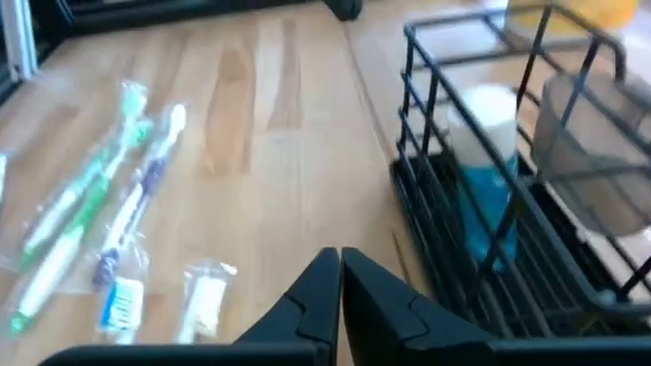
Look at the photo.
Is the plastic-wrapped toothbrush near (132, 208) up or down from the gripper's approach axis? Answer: Down.
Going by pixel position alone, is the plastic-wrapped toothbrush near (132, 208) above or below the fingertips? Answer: Above.
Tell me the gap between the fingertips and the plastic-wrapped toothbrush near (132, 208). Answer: Approximately 0.198 meters.
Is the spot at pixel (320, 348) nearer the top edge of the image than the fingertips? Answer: No.
